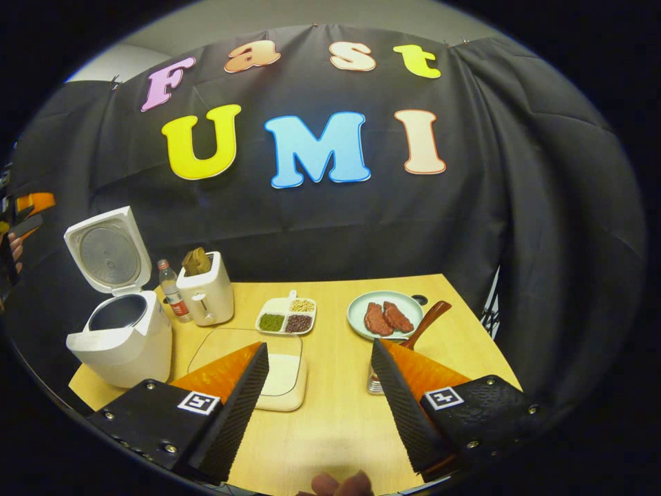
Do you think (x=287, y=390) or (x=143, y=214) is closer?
(x=287, y=390)

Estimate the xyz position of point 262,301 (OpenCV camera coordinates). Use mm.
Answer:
(-215, 194, 664)

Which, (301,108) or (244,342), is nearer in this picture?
(244,342)

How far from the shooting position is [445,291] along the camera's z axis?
622mm

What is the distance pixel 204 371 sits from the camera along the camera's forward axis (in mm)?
86

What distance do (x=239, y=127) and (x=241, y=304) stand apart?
2.318 feet

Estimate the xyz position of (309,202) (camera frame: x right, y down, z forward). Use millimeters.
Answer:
(-73, -183, 760)

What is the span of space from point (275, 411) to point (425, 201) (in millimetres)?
833

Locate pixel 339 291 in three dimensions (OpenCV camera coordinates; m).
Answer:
(0.028, 0.157, 0.687)

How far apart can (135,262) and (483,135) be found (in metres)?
1.232

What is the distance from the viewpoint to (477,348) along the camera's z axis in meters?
0.385

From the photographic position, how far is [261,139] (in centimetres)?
66.7

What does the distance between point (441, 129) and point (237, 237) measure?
91.9 cm

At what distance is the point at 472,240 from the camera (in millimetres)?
729

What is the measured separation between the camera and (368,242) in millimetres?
811

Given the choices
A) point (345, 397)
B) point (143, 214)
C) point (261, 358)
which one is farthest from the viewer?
point (143, 214)

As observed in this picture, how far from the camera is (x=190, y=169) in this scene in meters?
0.654

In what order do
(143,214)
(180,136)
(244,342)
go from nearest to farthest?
(244,342) < (180,136) < (143,214)

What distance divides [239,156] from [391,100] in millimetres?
613

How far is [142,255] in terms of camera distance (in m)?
0.386

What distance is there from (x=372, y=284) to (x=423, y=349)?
320mm

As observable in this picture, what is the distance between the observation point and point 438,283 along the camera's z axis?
2.184ft
